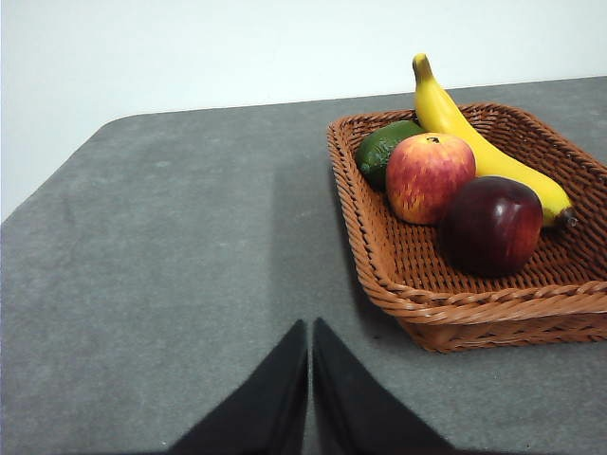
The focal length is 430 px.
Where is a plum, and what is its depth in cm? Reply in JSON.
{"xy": [490, 225], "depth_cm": 26.5}
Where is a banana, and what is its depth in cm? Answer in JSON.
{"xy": [479, 142], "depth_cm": 37.8}
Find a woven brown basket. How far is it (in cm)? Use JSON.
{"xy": [446, 303], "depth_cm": 20.9}
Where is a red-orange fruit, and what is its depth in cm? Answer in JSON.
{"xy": [429, 176], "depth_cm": 31.8}
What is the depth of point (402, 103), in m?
0.671
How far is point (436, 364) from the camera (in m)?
0.252
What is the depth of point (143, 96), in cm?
68.3
